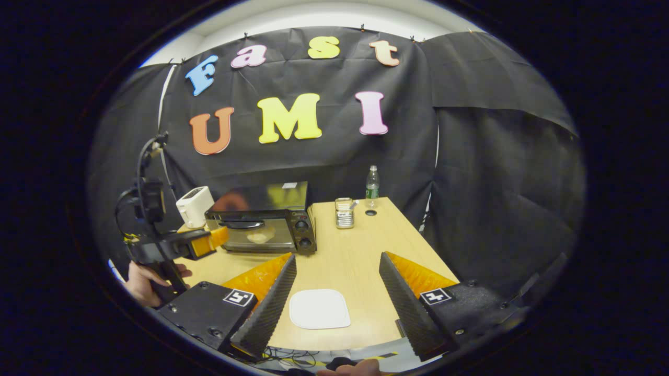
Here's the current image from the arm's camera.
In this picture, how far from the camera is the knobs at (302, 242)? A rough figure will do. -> It's about 51 centimeters away.
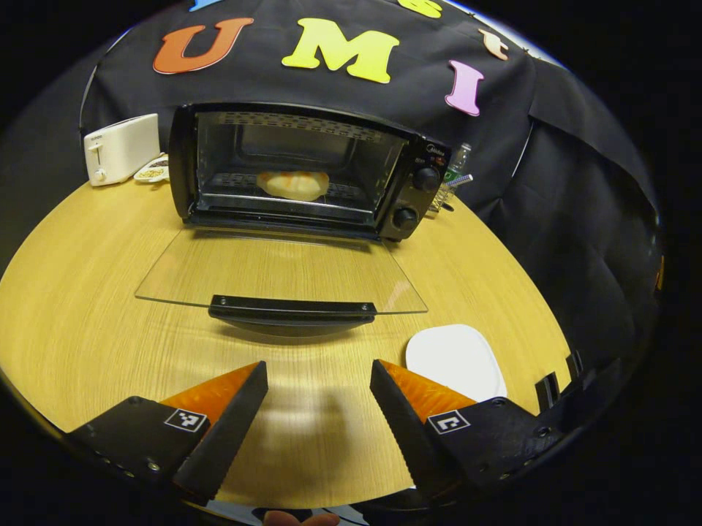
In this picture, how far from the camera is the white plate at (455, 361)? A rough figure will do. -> It's about 21 centimeters away.
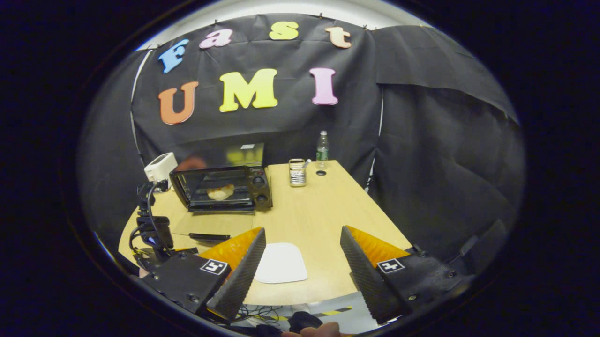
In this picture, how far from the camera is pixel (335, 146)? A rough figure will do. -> It's about 103 centimeters away.
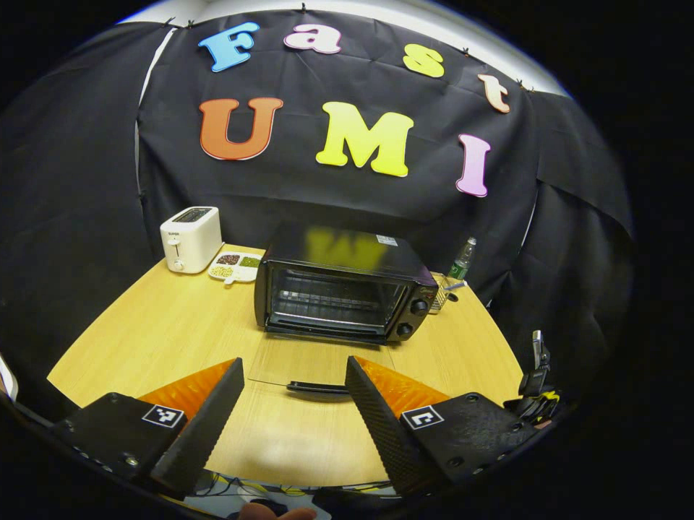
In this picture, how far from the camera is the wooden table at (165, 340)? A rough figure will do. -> It's about 31 centimeters away.
